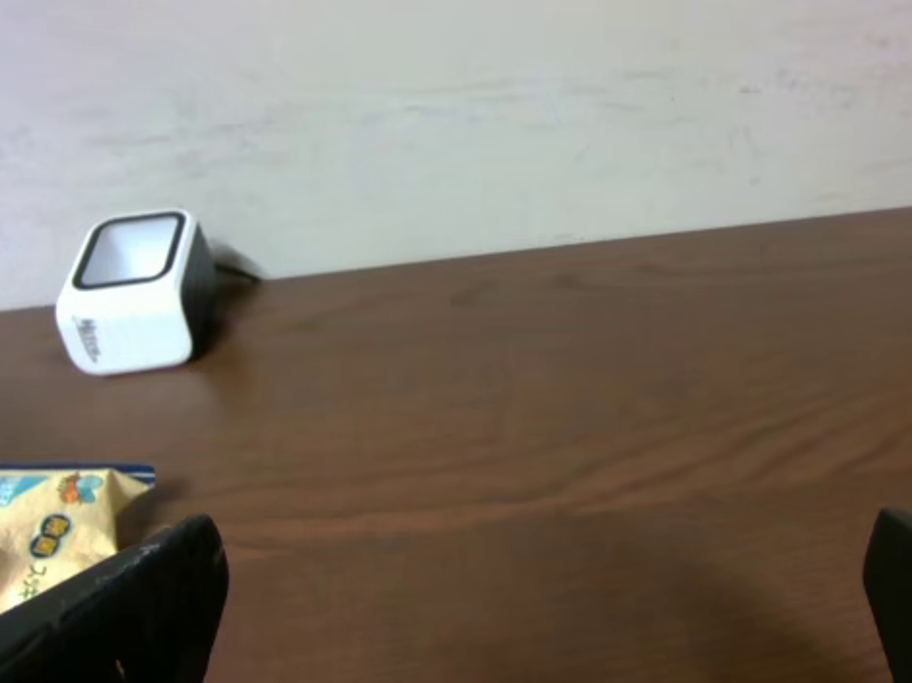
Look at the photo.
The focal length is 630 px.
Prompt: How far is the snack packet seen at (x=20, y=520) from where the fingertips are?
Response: 30.2 cm

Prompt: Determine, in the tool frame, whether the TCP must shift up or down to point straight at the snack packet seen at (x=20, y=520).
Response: down

